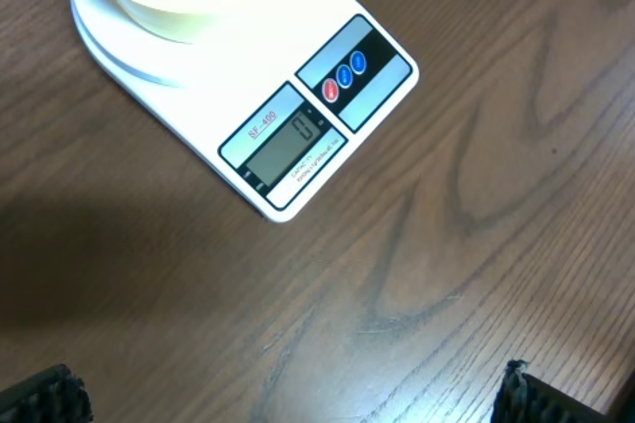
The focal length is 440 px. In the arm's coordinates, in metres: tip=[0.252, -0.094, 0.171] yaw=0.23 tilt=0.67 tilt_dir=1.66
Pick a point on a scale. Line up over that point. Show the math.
Scale: pixel (273, 93)
Where the gripper would land: (258, 358)
Offset right in the image: about 0.004 m
Offset up in the image: about 0.163 m
Image right, in the arm's axes = (cos(yaw), sin(yaw)) = (cos(0.23), sin(0.23)) = (0.974, 0.228)
Image up, in the arm's axes = (-sin(yaw), cos(yaw)) = (-0.228, 0.974)
Move = offset right * image right + offset up * image up = 0.004 * (0.974, 0.228) + 0.163 * (-0.228, 0.974) = (-0.033, 0.160) m
New position = tip + move = (0.252, -0.094) + (-0.033, 0.160) = (0.219, 0.066) m
Distance to move = sqrt((-0.033)^2 + 0.160^2) = 0.163 m
Lined up before moving (within 0.02 m)? 0.163 >= 0.02, so no
